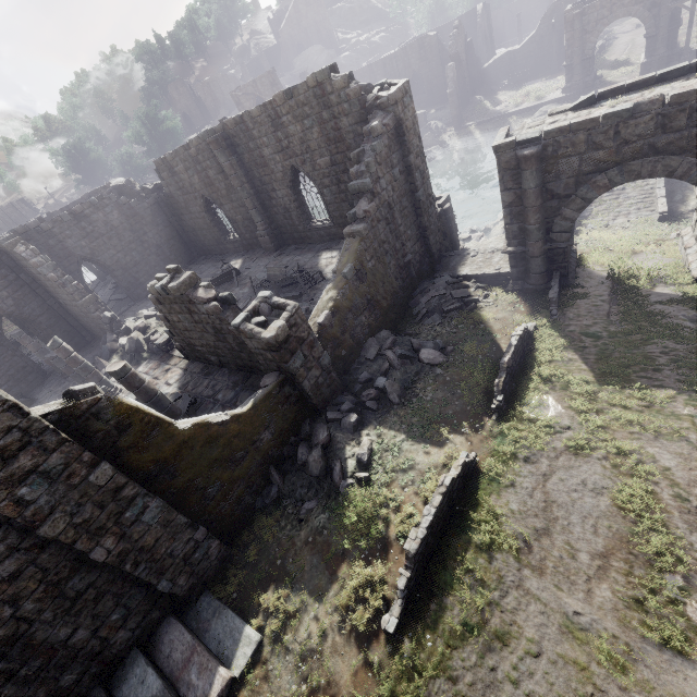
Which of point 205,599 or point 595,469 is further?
point 205,599

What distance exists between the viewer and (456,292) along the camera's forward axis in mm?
14438

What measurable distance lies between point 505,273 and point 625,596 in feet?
37.1

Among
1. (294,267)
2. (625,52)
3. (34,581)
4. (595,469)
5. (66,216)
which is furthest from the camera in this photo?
(625,52)

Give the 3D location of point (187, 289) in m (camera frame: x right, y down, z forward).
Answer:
(-4.89, -1.81, 10.60)

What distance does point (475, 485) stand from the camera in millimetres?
8195

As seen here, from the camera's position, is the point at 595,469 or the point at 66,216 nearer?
the point at 595,469

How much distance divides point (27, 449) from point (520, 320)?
13.5 meters

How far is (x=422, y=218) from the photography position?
15.3 metres

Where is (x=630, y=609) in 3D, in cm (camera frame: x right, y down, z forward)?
(452, 419, 559)

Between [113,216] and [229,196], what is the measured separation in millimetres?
8627

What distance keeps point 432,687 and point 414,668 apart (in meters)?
0.39

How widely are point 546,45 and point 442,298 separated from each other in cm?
4375

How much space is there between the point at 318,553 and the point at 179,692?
11.4ft

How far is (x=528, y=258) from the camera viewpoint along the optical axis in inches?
514

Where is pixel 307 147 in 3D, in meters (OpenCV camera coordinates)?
(-1.88, -9.23, 16.00)

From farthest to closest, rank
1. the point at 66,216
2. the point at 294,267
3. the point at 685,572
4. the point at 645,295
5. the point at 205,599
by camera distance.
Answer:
the point at 66,216, the point at 294,267, the point at 645,295, the point at 205,599, the point at 685,572

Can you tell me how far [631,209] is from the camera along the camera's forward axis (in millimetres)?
18031

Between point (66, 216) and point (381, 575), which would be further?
point (66, 216)

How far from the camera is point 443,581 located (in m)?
6.82

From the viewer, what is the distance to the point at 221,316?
10.5 m

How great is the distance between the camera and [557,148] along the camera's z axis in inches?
414

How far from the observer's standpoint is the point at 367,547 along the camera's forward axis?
7805mm
